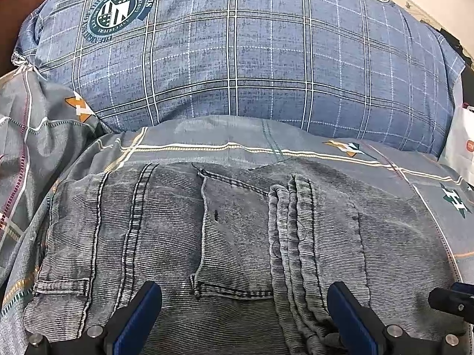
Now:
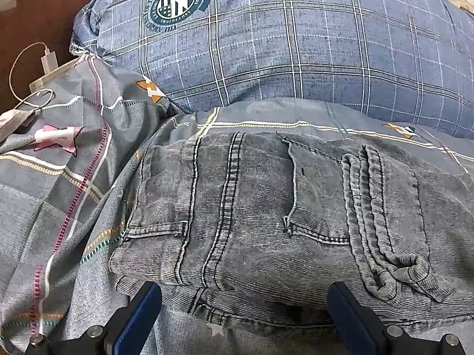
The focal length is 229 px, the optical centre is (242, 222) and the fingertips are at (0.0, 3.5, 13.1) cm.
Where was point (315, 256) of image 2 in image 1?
[229, 319]
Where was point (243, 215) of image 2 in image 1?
[145, 274]
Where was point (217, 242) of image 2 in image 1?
[118, 305]
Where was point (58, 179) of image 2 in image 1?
out of view
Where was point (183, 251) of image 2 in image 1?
[85, 315]
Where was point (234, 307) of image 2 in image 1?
out of view
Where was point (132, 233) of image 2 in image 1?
[40, 287]
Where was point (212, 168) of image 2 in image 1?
[115, 213]
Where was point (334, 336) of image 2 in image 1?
out of view
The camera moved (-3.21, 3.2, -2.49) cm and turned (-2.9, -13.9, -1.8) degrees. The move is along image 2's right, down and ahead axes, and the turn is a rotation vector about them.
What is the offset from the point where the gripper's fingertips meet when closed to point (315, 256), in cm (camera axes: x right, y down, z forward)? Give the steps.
Match in image 1: (229, 319)
Lens distortion: too large to triangulate
Estimated depth ≈ 17.1 cm
Right of the camera ≈ 5.7 cm
Down from the camera ≈ 2.7 cm
From the fingertips = (right, down, depth) - fingertips = (5.7, 2.7, 17.1) - (0.0, 3.5, 13.1) = (5.7, -0.8, 4.0) cm
Between the fingers? no
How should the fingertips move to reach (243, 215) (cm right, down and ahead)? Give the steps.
Match in image 1: (145, 274)
Lens distortion: small
With the camera's turn undone = (145, 274) rotated by (2.9, 13.9, 1.8) degrees = (205, 257)
Parallax in y = 257 - 215 = 42 px
Pixels from centre = 257 - 222 = 35 px
Depth = (focal length × move down - pixels from centre × move ahead) / parallax = (229 × 3.2 - 35 × (-2.49)) / 42 = (732.8 - (-87.15)) / 42 = 819.95 / 42 = 19.5 cm
Right of the camera = (x - centre x) × depth / focal length = (243 - 242) × 19.5 / 229 = 0.1 cm
Down from the camera = (y - centre y) × depth / focal length = (215 - 222) × 19.5 / 229 = -0.6 cm
From the fingertips = (right, down, depth) - fingertips = (0.1, -0.6, 19.5) - (0.0, 3.5, 13.1) = (0.1, -4.1, 6.4) cm
Between the fingers? no
